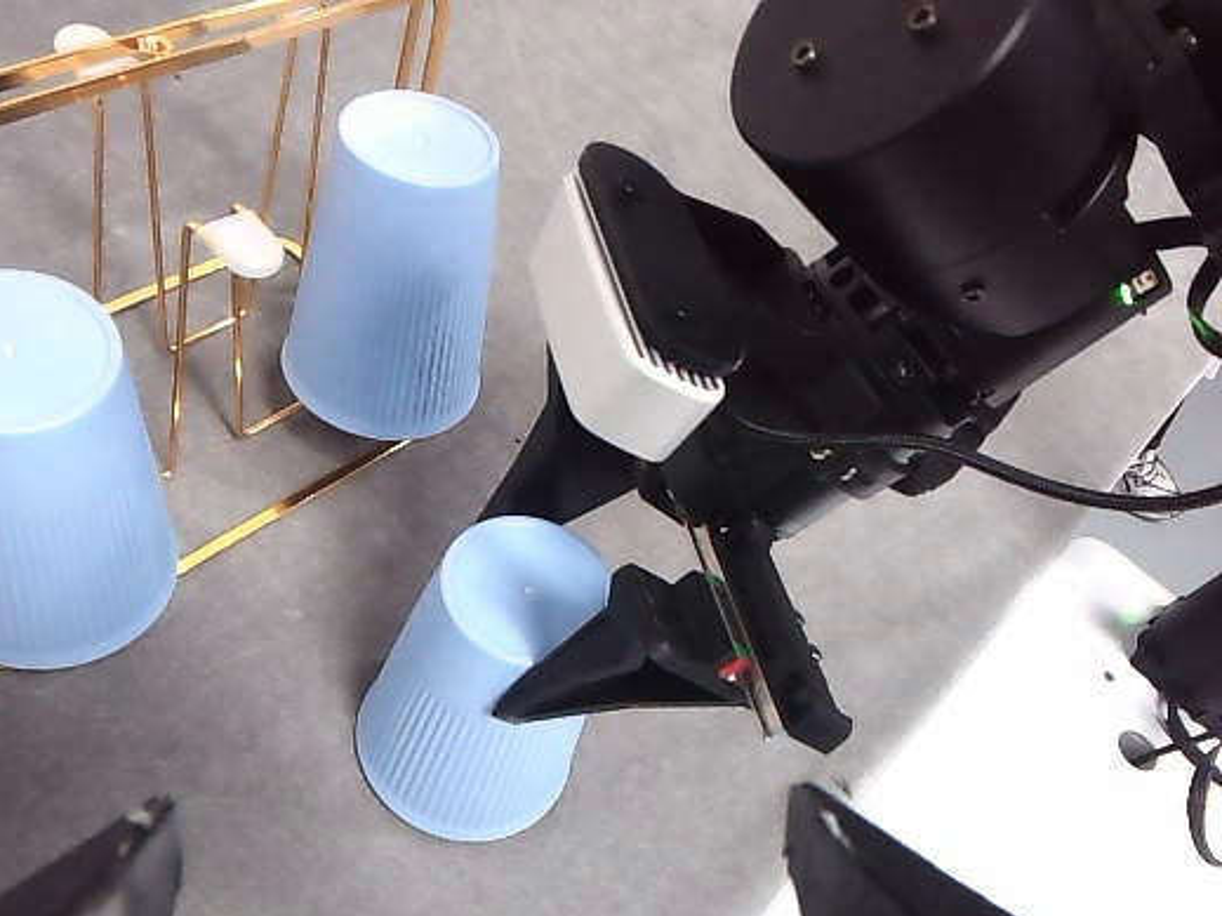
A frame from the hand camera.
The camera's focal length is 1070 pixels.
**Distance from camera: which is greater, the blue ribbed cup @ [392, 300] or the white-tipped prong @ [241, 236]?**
The blue ribbed cup.

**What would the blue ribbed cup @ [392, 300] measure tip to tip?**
0.124 m.

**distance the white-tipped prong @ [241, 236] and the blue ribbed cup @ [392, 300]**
0.068 m.

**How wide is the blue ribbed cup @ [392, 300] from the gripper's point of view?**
0.067 m.

